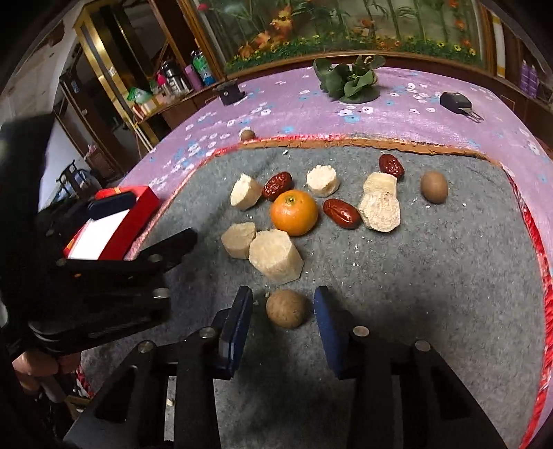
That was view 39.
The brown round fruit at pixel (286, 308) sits 11.1 cm from the camera.
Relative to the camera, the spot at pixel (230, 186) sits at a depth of 21.9 cm.
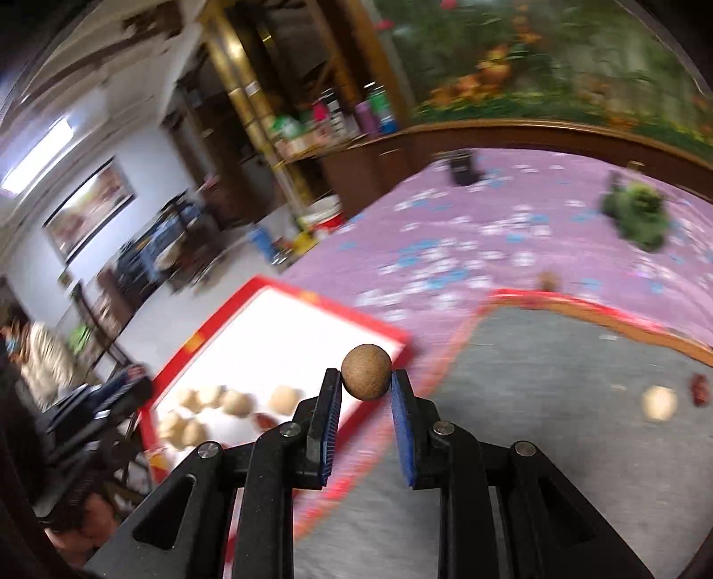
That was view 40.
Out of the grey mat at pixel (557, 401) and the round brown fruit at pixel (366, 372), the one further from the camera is the grey mat.
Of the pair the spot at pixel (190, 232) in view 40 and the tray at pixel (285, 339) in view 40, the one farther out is the spot at pixel (190, 232) in view 40.
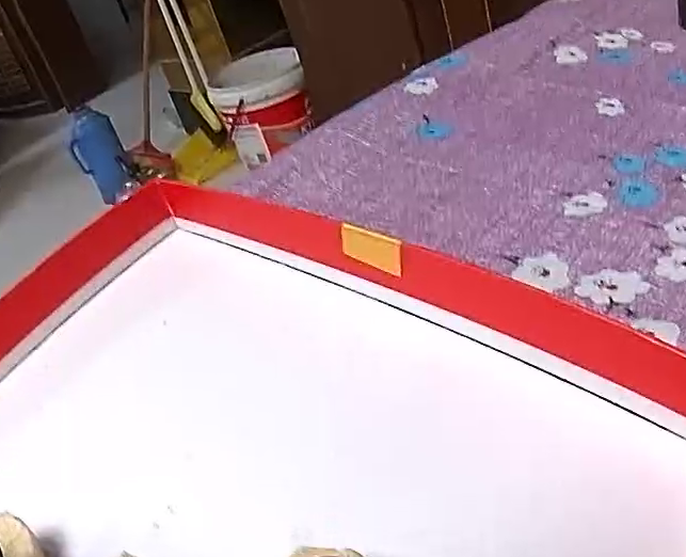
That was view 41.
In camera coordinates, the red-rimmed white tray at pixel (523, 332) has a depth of 19.1 cm.
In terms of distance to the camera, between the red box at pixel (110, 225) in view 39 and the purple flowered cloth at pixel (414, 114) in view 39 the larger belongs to the red box.
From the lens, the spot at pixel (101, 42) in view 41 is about 396.1 cm away.
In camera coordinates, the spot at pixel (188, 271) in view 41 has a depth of 27.3 cm.
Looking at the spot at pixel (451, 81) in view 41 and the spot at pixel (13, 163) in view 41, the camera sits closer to the spot at pixel (451, 81) in view 41.
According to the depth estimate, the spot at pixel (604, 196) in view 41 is 27.2 cm from the camera.
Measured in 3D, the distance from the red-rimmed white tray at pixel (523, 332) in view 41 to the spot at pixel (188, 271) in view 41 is 14.5 cm.
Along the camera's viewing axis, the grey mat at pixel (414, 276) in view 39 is 11.4 cm out.
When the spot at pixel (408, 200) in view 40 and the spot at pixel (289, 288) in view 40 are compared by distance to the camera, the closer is the spot at pixel (289, 288) in view 40.
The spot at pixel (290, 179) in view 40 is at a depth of 198.1 cm.
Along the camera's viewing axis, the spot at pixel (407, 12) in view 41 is 143.7 cm out.
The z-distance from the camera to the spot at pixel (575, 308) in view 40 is 18.9 cm.
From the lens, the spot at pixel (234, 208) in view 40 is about 353.7 cm away.
